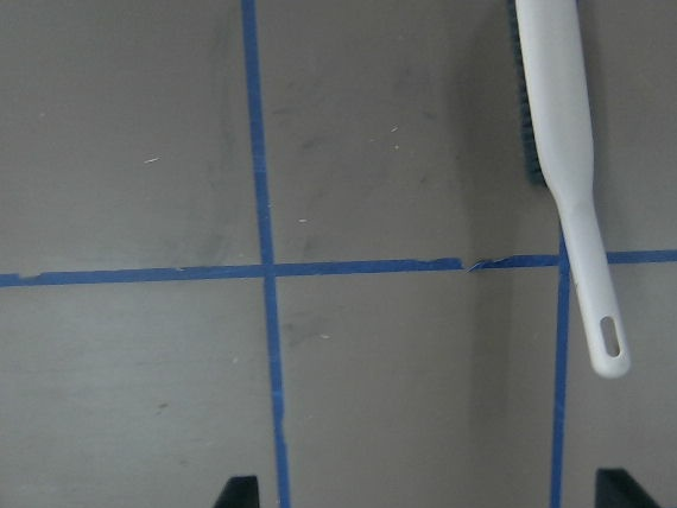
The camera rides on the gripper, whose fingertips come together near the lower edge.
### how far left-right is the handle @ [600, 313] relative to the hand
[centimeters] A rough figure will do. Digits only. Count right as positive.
13

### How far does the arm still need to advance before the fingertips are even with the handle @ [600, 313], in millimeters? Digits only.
213

